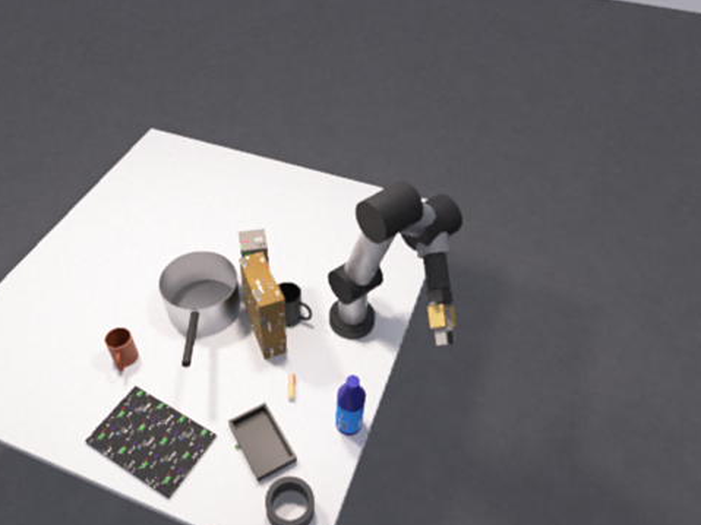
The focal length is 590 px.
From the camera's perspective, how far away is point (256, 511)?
1.192 meters

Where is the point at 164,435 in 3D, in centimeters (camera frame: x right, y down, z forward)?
(-41.8, 38.8, 127.9)

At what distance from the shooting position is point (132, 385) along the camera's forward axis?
1.368 metres

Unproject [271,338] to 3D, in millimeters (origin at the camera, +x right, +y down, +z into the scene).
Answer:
(-190, 182, 1385)

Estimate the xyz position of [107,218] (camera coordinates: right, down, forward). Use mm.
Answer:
(-743, -134, 1744)

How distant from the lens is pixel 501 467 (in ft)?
6.857

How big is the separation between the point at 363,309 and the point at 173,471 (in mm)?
579

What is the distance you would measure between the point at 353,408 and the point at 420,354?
3.937 ft

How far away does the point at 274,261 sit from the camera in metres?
1.662

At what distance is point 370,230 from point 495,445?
1.322 meters

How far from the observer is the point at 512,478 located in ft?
6.772

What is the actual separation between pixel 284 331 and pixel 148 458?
0.414 m

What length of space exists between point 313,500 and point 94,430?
1.725ft

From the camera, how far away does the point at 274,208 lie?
1810 millimetres

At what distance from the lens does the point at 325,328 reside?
151.4 cm

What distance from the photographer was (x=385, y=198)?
1.123 m

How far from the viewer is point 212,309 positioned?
4.605ft
